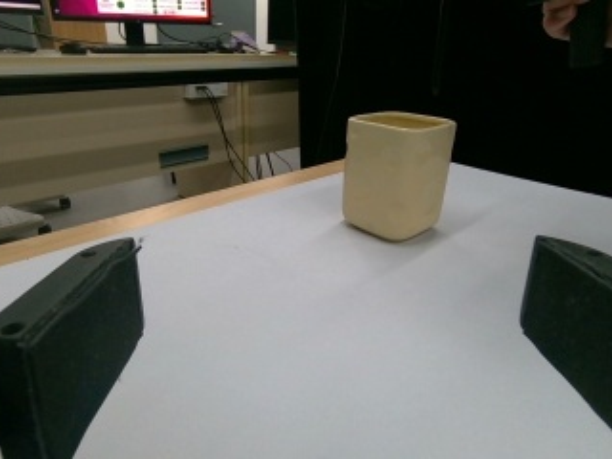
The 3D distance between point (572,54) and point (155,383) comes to 0.396 m.
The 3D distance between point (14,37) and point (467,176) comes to 1.887 m.
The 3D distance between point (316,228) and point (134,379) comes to 0.242 m.
